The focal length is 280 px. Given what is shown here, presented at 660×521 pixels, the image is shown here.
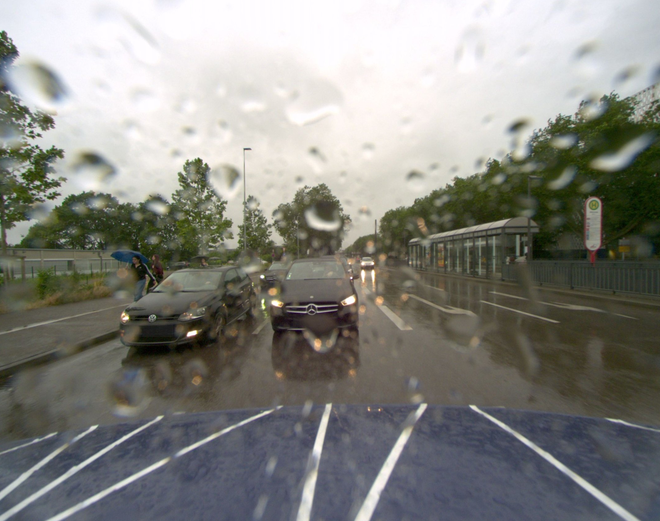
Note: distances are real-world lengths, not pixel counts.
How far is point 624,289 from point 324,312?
902 centimetres

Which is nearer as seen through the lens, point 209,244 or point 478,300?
point 478,300

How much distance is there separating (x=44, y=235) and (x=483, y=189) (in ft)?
267

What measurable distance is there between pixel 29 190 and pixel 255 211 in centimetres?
2389

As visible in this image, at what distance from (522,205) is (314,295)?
49.2 m

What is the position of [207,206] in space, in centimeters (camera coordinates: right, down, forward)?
(-897, -397, 2074)

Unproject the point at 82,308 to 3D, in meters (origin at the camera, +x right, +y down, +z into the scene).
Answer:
(-7.96, 1.55, 9.04)

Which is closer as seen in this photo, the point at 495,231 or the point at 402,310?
the point at 402,310

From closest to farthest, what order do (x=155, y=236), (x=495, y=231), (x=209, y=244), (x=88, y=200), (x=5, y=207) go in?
(x=5, y=207) → (x=495, y=231) → (x=209, y=244) → (x=155, y=236) → (x=88, y=200)

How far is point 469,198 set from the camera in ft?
171

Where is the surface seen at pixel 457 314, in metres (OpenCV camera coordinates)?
(3.44, 1.47, 7.56)

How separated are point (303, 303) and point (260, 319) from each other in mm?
3266

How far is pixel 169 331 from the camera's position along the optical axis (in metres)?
4.52

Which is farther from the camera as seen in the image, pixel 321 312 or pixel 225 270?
pixel 225 270

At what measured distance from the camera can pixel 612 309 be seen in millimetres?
7583

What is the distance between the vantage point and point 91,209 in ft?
188

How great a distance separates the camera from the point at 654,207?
3013 cm

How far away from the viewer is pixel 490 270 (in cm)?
1482

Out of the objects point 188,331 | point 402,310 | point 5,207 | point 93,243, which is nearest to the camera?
point 188,331

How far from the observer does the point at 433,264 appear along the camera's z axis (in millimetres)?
23346

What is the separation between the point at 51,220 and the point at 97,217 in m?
60.1

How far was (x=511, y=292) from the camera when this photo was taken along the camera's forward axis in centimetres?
1125

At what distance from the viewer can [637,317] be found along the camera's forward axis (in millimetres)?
6634
